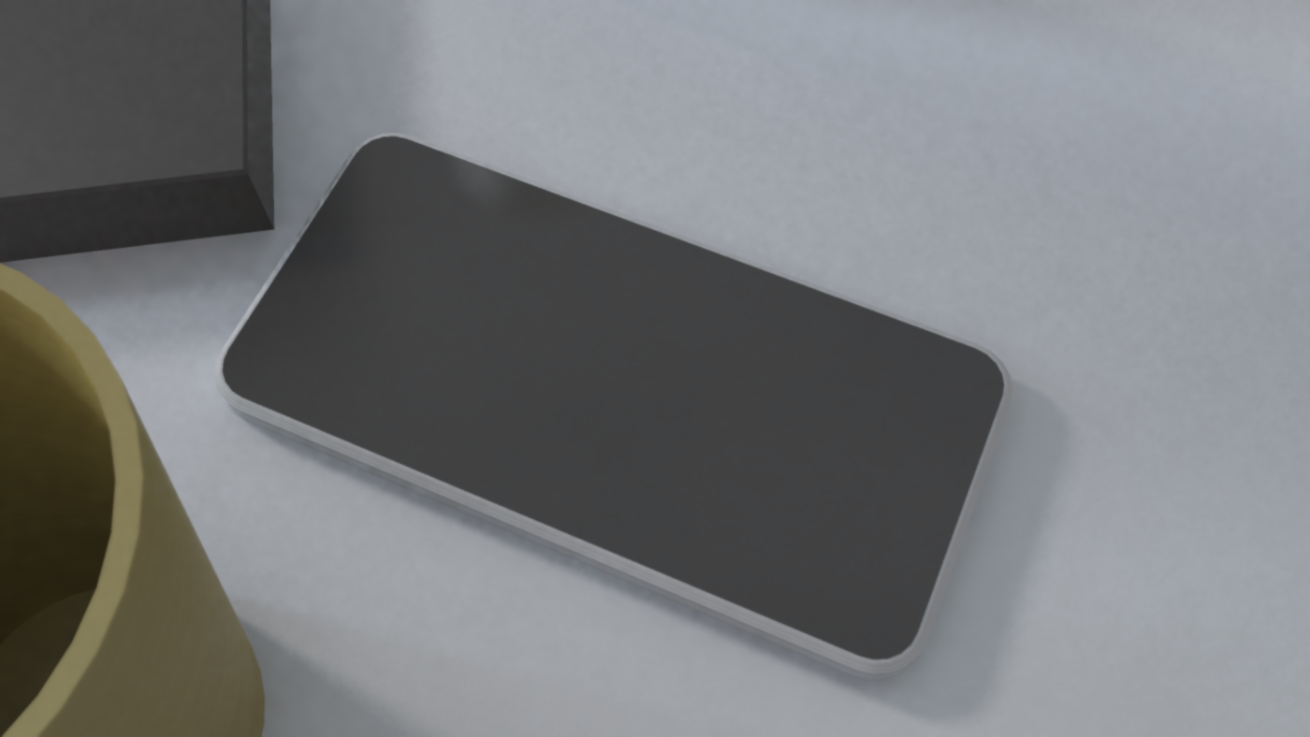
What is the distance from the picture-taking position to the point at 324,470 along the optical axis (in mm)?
259

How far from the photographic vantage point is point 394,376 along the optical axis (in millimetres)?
259

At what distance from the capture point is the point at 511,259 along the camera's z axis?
0.888 ft

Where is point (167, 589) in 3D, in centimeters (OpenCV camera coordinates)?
(-5.9, 2.7, 16.5)

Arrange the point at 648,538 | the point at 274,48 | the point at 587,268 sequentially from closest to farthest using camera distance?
the point at 648,538 < the point at 587,268 < the point at 274,48

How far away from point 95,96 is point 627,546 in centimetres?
14.1

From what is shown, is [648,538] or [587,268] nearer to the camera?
[648,538]

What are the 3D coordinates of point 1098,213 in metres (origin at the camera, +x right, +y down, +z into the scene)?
(0.093, -0.032, 0.284)

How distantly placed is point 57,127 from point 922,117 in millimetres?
179

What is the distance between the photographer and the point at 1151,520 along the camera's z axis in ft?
0.833

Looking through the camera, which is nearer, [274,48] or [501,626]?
[501,626]

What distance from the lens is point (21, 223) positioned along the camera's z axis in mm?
269

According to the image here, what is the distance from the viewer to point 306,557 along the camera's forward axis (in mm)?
251

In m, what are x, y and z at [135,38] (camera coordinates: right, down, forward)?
(-0.107, -0.068, 0.279)

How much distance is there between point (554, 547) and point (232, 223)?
97mm

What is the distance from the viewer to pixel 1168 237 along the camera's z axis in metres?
0.282

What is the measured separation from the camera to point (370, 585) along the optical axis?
249 mm

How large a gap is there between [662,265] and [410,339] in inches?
2.02

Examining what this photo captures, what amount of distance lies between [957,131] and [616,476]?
111mm

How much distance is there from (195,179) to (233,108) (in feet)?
0.057

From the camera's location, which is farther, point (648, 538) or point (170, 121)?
point (170, 121)

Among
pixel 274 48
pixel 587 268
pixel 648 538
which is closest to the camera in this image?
pixel 648 538

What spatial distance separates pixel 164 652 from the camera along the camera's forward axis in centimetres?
16.7
